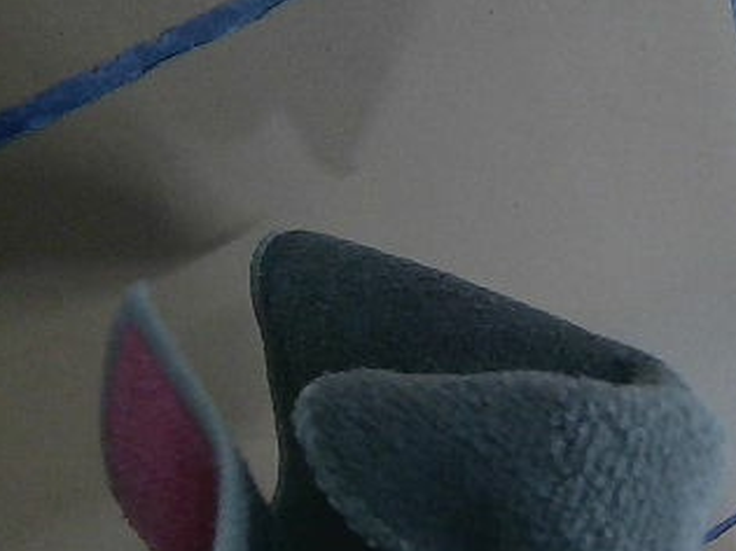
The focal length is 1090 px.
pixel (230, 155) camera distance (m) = 0.350
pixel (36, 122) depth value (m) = 0.324
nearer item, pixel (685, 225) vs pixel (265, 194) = pixel (265, 194)
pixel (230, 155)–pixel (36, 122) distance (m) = 0.057
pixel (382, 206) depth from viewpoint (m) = 0.380
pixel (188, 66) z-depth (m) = 0.328
